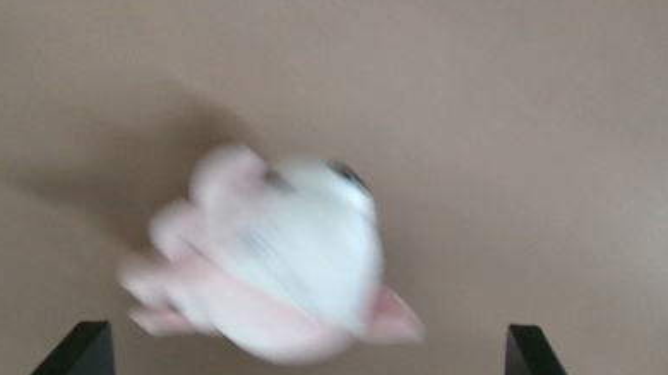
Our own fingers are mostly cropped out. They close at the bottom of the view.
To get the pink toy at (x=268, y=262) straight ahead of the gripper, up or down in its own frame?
Down
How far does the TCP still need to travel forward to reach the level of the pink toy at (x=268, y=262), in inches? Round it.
6 in
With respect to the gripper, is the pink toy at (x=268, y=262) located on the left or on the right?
Left
